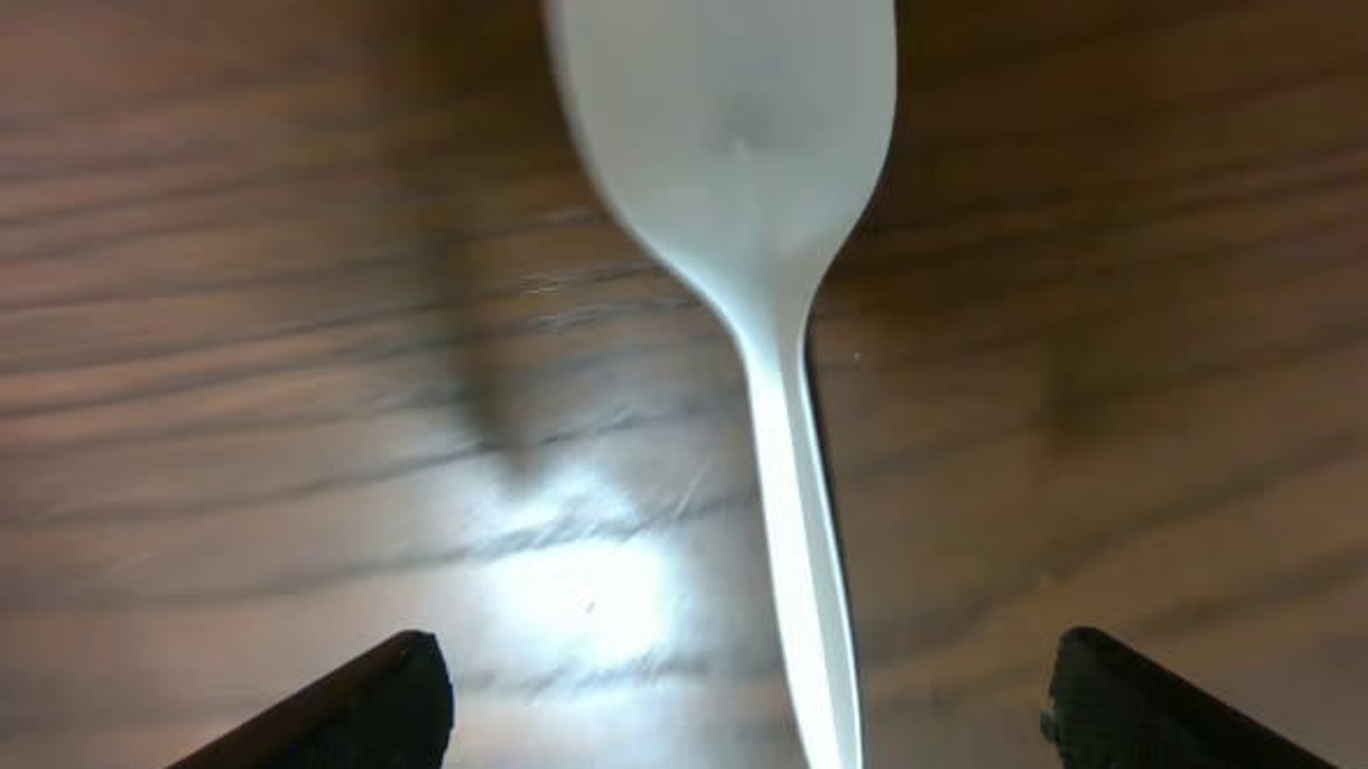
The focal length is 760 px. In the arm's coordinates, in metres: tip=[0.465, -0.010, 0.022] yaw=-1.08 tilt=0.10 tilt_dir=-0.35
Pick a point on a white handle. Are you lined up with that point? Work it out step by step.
White handle: pixel (814, 614)
Going straight down, the gripper lands at: (722, 562)
Error right in the picture ≈ 0.016 m
Error up in the picture ≈ -0.011 m
Picture right, in the arm's axes = (cos(yaw), sin(yaw)) = (cos(-1.08), sin(-1.08)) = (0.471, -0.882)
Picture up, in the arm's axes = (-sin(yaw), cos(yaw)) = (0.882, 0.471)
Move = error right × picture right + error up × picture up = 0.016 × (0.471, -0.882) + (-0.011) × (0.882, 0.471) = (-0.002, -0.019) m
New position = tip + move = (0.465, -0.010) + (-0.002, -0.019) = (0.463, -0.029) m
Length of the move = √((-0.002)² + (-0.019)²) = 0.019 m
Lined up (within 0.02 m)? 0.019 < 0.02, so yes
